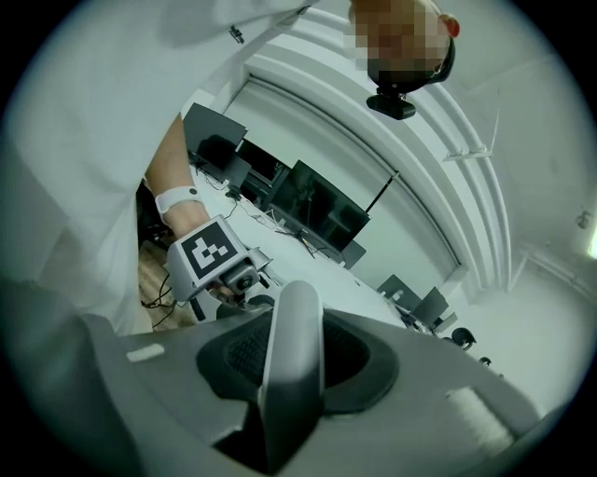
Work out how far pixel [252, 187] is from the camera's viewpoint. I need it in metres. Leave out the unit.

1.304

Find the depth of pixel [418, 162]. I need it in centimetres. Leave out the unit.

92.0

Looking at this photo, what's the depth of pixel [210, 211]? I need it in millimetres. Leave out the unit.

626

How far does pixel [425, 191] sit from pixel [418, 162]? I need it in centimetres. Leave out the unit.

27.9

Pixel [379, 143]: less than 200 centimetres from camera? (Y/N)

Y

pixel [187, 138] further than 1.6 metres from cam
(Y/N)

N

